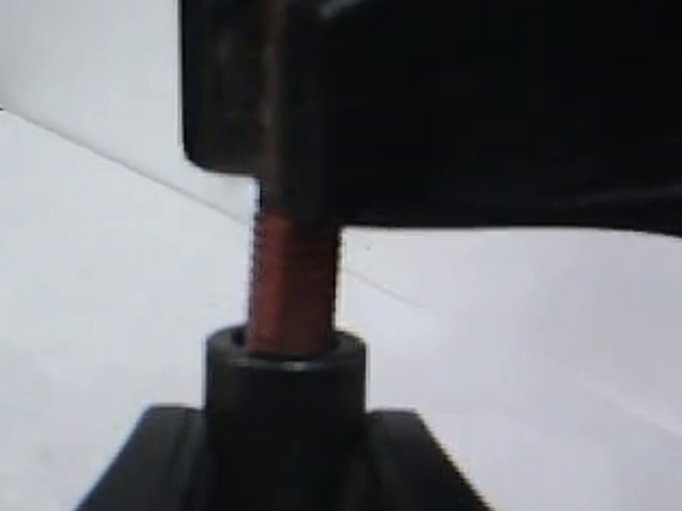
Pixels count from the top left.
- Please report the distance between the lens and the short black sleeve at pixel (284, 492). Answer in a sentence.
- From the lens, the short black sleeve at pixel (284, 492) is about 10.8 cm away.
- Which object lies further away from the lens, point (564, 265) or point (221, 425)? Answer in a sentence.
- In terms of distance to the camera, between point (564, 265) and point (221, 425) the larger belongs to point (564, 265).
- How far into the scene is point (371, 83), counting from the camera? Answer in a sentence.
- Along the camera's viewing axis, point (371, 83) is 9.5 cm out.
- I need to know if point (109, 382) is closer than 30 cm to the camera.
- nope
